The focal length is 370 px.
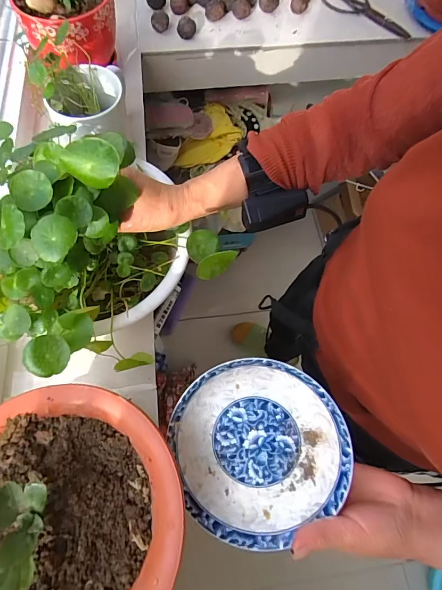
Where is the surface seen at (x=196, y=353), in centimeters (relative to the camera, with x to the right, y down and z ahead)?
(-9.0, 19.3, 130.9)

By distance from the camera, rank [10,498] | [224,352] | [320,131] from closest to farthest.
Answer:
[10,498] → [320,131] → [224,352]

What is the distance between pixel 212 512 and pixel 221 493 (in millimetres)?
16

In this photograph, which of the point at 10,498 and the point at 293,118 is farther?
the point at 293,118

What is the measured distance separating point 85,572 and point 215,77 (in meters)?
0.764

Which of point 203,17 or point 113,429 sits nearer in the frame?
point 113,429

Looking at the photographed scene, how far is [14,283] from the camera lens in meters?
0.323

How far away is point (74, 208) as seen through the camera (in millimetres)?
287

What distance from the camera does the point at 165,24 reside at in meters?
0.616

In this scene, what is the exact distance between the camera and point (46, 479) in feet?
0.975

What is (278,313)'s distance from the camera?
1.641 feet

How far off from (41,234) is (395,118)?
1.000ft

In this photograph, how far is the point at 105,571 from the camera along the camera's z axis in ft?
0.962

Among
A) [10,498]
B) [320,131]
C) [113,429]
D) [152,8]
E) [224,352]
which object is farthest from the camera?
[224,352]

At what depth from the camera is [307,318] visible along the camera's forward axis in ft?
1.560

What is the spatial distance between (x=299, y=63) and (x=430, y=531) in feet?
2.440

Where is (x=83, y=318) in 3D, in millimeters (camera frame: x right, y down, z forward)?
(-134, 21, 354)

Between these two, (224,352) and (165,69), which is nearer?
(165,69)

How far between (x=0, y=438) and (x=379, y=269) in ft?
1.080

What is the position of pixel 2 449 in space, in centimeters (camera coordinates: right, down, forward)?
(-17.7, 12.3, 30.4)

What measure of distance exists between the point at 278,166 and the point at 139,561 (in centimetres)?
36.2

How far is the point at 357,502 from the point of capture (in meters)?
0.345

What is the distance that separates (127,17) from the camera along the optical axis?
72.8 cm
